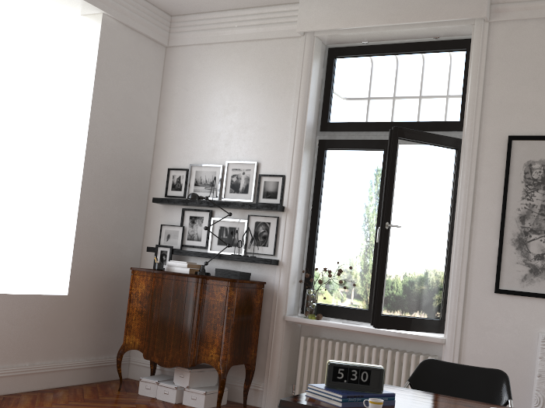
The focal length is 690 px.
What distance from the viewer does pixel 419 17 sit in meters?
6.18

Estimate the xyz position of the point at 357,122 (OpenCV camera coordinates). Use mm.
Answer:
(829, -797, 6770)

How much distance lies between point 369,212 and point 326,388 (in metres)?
3.56

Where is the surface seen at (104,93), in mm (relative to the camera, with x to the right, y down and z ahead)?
(-1670, -1096, 6908)

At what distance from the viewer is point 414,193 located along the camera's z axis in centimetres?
604

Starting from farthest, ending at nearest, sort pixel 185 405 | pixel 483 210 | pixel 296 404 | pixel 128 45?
pixel 128 45 → pixel 185 405 → pixel 483 210 → pixel 296 404

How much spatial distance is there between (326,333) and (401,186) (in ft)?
5.66

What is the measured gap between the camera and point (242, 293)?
20.7ft

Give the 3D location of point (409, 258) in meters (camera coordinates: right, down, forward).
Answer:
(1.19, 0.48, 5.99)

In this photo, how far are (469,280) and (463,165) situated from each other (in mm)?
993

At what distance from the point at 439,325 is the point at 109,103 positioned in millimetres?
3857

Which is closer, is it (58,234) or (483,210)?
(483,210)

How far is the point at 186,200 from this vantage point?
7.10 m

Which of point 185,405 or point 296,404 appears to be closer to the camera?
point 296,404

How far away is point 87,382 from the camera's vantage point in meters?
6.84

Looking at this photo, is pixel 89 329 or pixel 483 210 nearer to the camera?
pixel 483 210

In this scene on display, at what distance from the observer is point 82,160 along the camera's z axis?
6.72 meters

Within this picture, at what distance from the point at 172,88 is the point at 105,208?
1.56 metres

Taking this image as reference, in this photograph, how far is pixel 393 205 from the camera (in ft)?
19.6

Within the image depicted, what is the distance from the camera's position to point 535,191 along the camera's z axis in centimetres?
563

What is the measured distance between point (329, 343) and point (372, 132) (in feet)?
6.79

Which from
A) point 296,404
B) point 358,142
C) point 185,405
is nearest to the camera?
point 296,404

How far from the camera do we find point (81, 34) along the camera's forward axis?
6.94m
